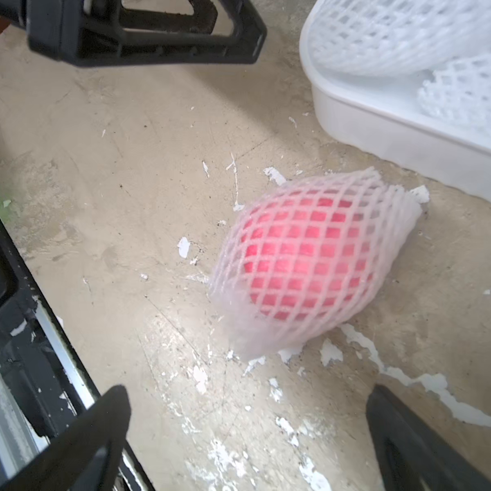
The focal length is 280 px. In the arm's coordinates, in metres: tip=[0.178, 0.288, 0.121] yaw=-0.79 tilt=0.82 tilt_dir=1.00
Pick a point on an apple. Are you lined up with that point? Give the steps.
Apple: at (305, 258)
Going straight down, the gripper lands at: (283, 373)
Error right in the picture ≈ 0.022 m
Error up in the picture ≈ 0.056 m
Picture right, in the arm's axes = (cos(yaw), sin(yaw)) = (cos(-0.79), sin(-0.79)) = (0.704, -0.710)
Picture up, in the arm's axes = (-sin(yaw), cos(yaw)) = (0.710, 0.704)
Move = error right × picture right + error up × picture up = 0.022 × (0.704, -0.710) + 0.056 × (0.710, 0.704) = (0.055, 0.024) m
Goal = tip + move = (0.178, 0.288) + (0.055, 0.024) = (0.233, 0.312) m
Distance to move = √(0.055² + 0.024²) = 0.060 m
Lined up (within 0.02 m)? 0.060 ≥ 0.02, so no
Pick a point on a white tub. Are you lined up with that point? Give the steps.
White tub: at (449, 169)
Going straight down, the gripper lands at: (283, 373)
Error right in the picture ≈ 0.116 m
Error up in the picture ≈ 0.119 m
Picture right, in the arm's axes = (cos(yaw), sin(yaw)) = (cos(-0.79), sin(-0.79)) = (0.704, -0.710)
Picture up, in the arm's axes = (-sin(yaw), cos(yaw)) = (0.710, 0.704)
Move = error right × picture right + error up × picture up = 0.116 × (0.704, -0.710) + 0.119 × (0.710, 0.704) = (0.166, 0.001) m
Goal = tip + move = (0.178, 0.288) + (0.166, 0.001) = (0.344, 0.289) m
Distance to move = √(0.166² + 0.001²) = 0.166 m
Lined up (within 0.02 m)? 0.166 ≥ 0.02, so no
